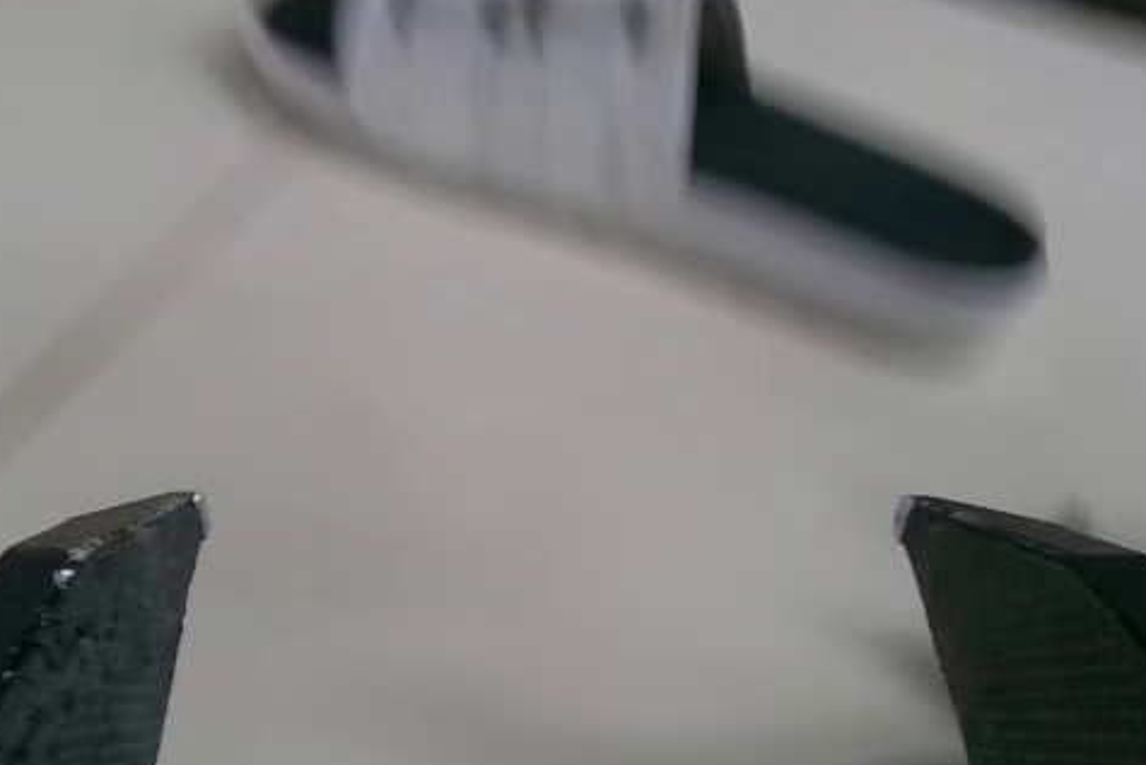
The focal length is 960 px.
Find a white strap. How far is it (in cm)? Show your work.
Pixel: (517, 37)
Edge pixels: (340, 37), (696, 59)
Size in pixels = √((696 − 340)² + (59 − 37)²) = 357 px
Real size ≈ 11.1 cm
Distance = focal length × real size / size in pixels = 960 × 11.1 / 357 = 29.8 cm
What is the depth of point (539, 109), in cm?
29.1
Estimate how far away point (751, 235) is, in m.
0.294
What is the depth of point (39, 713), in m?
0.065
